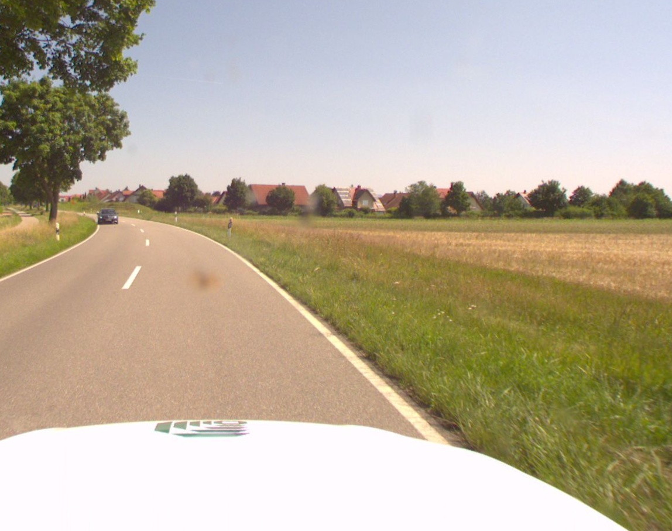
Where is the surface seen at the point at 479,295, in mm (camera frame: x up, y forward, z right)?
(-384, 9088, 1914)

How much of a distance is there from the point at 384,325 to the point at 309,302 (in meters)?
2.65

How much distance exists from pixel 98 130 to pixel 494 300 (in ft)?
107

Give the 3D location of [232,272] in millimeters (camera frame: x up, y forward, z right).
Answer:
(-171, 12919, -2427)

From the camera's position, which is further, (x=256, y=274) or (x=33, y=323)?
(x=256, y=274)

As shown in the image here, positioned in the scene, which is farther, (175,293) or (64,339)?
(175,293)

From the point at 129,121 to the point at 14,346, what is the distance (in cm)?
3512

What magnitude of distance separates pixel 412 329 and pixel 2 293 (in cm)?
732

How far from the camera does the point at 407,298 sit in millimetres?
9154

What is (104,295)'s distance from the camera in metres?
9.30

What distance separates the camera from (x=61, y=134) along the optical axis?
111 feet

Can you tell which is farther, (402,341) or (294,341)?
(294,341)

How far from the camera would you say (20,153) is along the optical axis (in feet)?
103

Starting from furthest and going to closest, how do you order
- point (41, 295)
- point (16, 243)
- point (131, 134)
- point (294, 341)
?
point (131, 134)
point (16, 243)
point (41, 295)
point (294, 341)

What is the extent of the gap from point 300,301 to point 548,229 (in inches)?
2298

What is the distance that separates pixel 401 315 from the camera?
7521mm

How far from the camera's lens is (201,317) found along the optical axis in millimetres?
7679

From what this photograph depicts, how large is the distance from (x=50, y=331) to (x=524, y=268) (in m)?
14.8

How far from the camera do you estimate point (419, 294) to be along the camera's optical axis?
371 inches

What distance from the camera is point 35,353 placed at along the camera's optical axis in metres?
5.43

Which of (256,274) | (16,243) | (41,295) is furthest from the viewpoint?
(16,243)

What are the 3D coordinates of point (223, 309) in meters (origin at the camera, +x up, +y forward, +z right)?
(-0.64, 8.31, -1.70)

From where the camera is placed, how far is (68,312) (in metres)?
7.75
